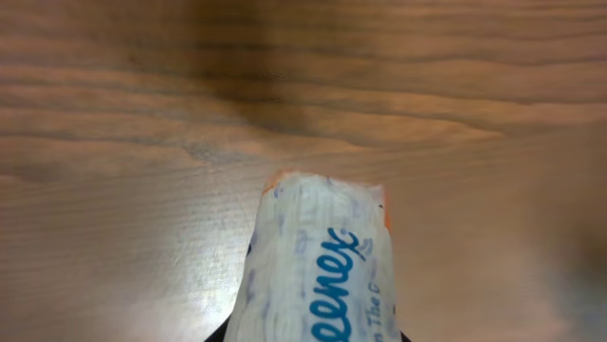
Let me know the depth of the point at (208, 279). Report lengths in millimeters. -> 183 millimeters
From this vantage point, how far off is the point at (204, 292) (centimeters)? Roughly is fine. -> 18 centimeters
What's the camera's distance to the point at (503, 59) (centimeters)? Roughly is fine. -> 20 centimeters
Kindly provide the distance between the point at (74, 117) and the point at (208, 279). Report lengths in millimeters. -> 111 millimeters
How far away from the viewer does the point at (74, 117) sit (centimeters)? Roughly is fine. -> 15 centimeters
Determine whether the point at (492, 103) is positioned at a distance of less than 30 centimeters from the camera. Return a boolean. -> true
